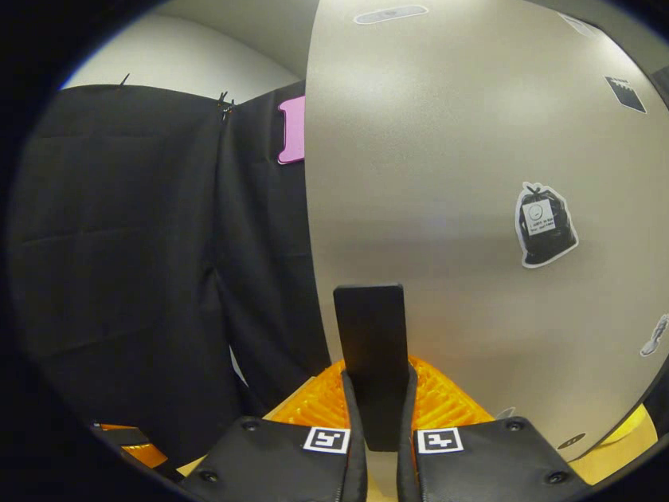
<question>From where this photo was taken, how far away is the point at (x=549, y=118)? Measure in cm. A rough figure will do.</question>
<answer>about 10 cm</answer>
<question>Q: distance between the pale grey cabinet door located at (x=478, y=198) and the black bag located at (x=544, y=225)? Measure in cm. A rough figure will do.</question>
<answer>about 5 cm</answer>
<question>Checking: how far is the point at (x=426, y=150) from the point at (x=369, y=162)? Measure in cm. A rough figure will do.</question>
<answer>about 4 cm</answer>
<question>Is the pale grey cabinet door located at (x=478, y=198) nearer than 20 cm to the camera or not? Return a boolean.</question>
<answer>true</answer>
